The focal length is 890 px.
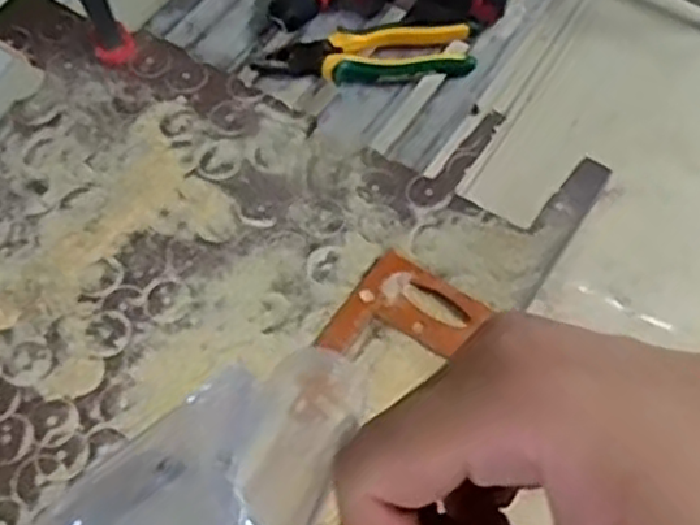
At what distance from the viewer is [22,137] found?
74.8 centimetres

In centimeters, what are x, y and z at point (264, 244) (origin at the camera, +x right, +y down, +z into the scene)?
(-6.6, -1.4, 69.3)

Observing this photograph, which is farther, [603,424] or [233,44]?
[233,44]

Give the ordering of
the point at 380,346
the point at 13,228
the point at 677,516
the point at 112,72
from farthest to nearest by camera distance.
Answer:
the point at 112,72 → the point at 13,228 → the point at 380,346 → the point at 677,516

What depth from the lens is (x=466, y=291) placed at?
0.668 metres

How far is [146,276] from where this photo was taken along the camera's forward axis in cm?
68.1

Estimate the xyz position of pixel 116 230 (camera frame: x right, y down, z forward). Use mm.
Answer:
(-181, -25, 700)

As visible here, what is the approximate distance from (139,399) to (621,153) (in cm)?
161.5

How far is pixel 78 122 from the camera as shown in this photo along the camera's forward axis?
2.473ft

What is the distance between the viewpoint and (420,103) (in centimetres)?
78.7

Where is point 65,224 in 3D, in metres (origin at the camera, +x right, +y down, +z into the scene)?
(-0.221, -0.030, 0.703)

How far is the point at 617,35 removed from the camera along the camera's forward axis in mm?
1943

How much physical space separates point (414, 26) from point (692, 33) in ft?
4.773

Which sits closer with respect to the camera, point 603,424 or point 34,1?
point 603,424

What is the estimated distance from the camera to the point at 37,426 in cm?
62.7

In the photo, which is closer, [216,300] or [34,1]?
[216,300]

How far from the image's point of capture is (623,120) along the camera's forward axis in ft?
6.481

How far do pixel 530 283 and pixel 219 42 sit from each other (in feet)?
1.206

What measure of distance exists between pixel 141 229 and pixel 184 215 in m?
0.034

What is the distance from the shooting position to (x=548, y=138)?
2.007m

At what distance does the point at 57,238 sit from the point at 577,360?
1.887ft

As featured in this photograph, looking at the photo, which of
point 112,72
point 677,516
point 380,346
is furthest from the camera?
point 112,72

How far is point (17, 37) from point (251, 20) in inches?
8.11
